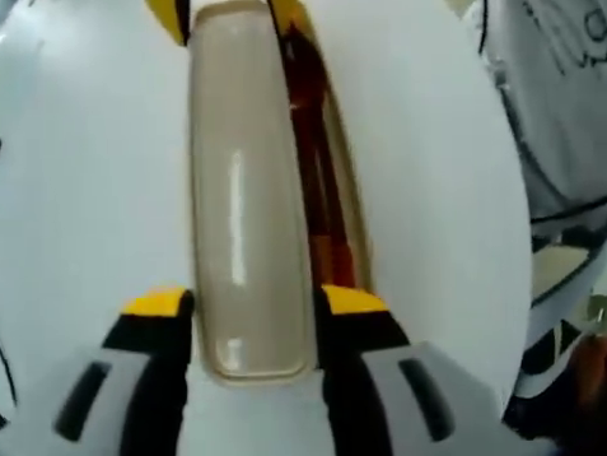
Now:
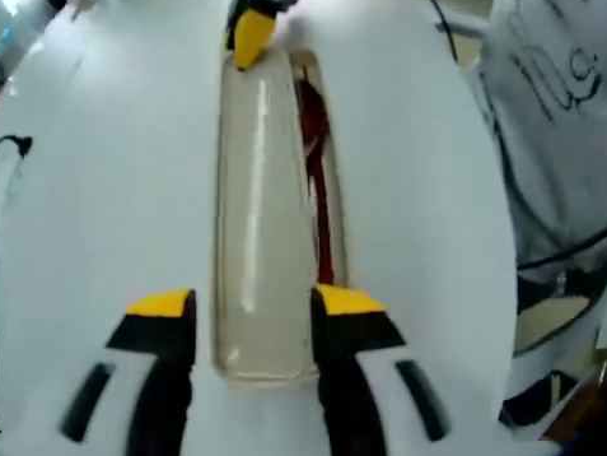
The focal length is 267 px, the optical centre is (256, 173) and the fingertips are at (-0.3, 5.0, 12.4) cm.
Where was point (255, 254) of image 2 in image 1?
[241, 239]
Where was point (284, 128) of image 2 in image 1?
[270, 90]
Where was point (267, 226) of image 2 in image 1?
[253, 207]
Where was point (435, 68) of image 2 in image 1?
[433, 15]
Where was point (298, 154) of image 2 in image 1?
[285, 121]
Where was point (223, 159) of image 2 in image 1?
[196, 138]
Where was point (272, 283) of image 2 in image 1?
[263, 271]
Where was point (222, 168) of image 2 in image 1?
[199, 148]
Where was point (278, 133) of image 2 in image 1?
[262, 97]
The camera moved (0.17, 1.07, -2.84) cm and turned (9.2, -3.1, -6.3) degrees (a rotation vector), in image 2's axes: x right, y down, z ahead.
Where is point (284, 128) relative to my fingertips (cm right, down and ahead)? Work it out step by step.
In image 1: (270, 90)
Lens distortion: too large to triangulate
Depth by eye ≈ 18.3 cm
Right of the camera = (x - centre x) × depth / focal length = (284 - 256) × 18.3 / 267 = 1.9 cm
Down from the camera = (y - centre y) × depth / focal length = (128 - 173) × 18.3 / 267 = -3.1 cm
Offset = (right, down, depth) - fingertips = (1.9, -3.1, 18.3) - (-0.3, 5.0, 12.4) = (2.2, -8.1, 5.9) cm
Between the fingers? no
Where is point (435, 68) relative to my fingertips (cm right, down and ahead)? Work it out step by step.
In image 1: (433, 15)
Lens distortion: too large to triangulate
Depth by eye ≈ 20.4 cm
Right of the camera ≈ 17.7 cm
Down from the camera ≈ -10.4 cm
Offset = (right, down, depth) - fingertips = (17.7, -10.4, 20.4) - (-0.3, 5.0, 12.4) = (18.0, -15.4, 8.0) cm
Between the fingers? no
